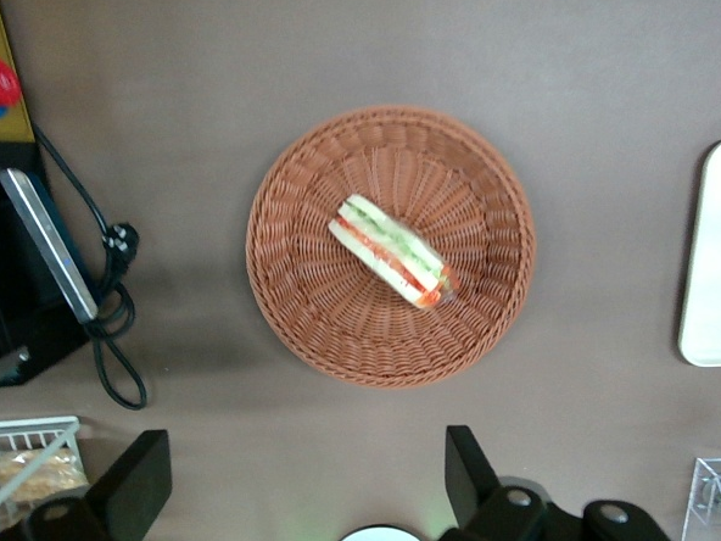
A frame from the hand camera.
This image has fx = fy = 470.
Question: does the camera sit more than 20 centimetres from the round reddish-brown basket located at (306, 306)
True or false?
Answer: true

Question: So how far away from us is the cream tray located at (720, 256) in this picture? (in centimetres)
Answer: Somewhere near 52 centimetres.

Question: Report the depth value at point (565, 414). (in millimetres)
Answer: 583 millimetres, roughly.

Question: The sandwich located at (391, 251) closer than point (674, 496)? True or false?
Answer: true

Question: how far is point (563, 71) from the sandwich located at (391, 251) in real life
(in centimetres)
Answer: About 27 centimetres apart.

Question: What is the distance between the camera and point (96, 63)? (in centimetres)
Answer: It's about 50 centimetres away.

